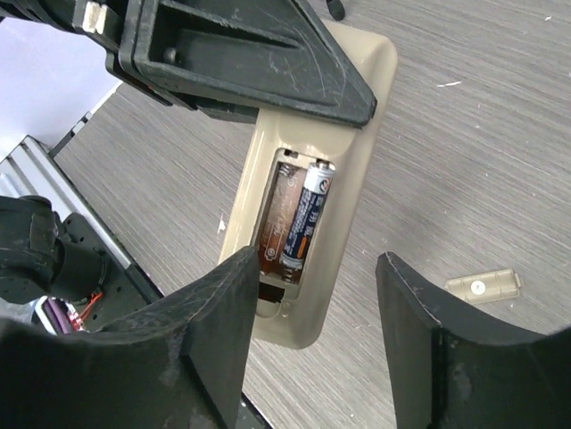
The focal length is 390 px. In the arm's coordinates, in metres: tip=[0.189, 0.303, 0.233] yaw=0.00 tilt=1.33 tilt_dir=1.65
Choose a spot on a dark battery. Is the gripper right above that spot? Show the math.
Dark battery: at (307, 216)
Where the gripper would land: (316, 259)
Offset right in the image: about 0.000 m
Offset up in the image: about 0.014 m
Image right, in the arm's axes = (cos(yaw), sin(yaw)) = (cos(0.00), sin(0.00)) = (1.000, 0.000)
Image up, in the arm's axes = (-sin(yaw), cos(yaw)) = (0.000, 1.000)
Move = offset right * image right + offset up * image up = 0.000 * (1.000, 0.000) + 0.014 * (0.000, 1.000) = (0.000, 0.014) m
Target = tip + move = (0.189, 0.303) + (0.000, 0.014) = (0.189, 0.317) m
Distance to move = sqrt(0.000^2 + 0.014^2) = 0.014 m
Lined up (within 0.02 m)? 0.014 < 0.02, so yes
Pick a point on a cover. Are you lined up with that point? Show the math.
Cover: at (483, 287)
Where the gripper would land: (316, 259)
Offset right in the image: about 0.074 m
Offset up in the image: about 0.035 m (as if seen from straight overhead; perspective puts the point's pixel below the landing spot)
Image right, in the arm's axes = (cos(yaw), sin(yaw)) = (cos(0.00), sin(0.00)) = (1.000, 0.000)
Image up, in the arm's axes = (-sin(yaw), cos(yaw)) = (0.000, 1.000)
Move = offset right * image right + offset up * image up = 0.074 * (1.000, 0.000) + 0.035 * (0.000, 1.000) = (0.074, 0.035) m
Target = tip + move = (0.189, 0.303) + (0.074, 0.035) = (0.263, 0.338) m
Distance to move = sqrt(0.074^2 + 0.035^2) = 0.082 m
Lined up (within 0.02 m)? 0.082 >= 0.02, so no
